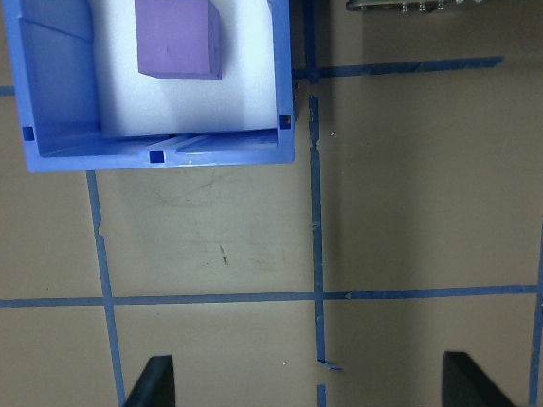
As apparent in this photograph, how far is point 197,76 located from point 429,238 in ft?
0.948

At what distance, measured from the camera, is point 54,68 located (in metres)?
0.354

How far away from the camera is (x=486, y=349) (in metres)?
0.490

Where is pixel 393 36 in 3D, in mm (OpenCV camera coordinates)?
(118, -162, 425)

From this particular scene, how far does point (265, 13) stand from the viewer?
1.310 ft

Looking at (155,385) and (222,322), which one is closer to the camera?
(155,385)

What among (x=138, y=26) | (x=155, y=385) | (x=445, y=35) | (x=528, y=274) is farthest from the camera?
(x=528, y=274)

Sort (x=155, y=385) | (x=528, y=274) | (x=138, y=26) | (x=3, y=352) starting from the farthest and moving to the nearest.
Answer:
(x=3, y=352), (x=528, y=274), (x=138, y=26), (x=155, y=385)

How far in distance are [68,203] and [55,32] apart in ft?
0.643

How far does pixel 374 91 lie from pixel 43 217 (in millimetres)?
384

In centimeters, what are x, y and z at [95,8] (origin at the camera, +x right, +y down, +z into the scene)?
(-16.3, -18.0, 40.7)

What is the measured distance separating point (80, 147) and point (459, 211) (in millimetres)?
376

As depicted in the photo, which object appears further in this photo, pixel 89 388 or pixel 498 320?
pixel 89 388

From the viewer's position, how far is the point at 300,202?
1.533ft

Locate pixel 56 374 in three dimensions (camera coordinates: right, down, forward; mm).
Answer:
(-263, 210, 535)

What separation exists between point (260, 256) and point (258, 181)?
0.084 meters

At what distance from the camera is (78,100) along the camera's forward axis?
0.389 m

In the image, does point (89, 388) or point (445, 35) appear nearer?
point (445, 35)

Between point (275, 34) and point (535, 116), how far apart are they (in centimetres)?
29.0

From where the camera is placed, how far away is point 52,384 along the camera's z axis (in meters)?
0.538

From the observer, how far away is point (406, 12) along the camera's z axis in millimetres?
420

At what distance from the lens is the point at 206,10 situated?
1.138 ft

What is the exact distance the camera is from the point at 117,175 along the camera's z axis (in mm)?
474
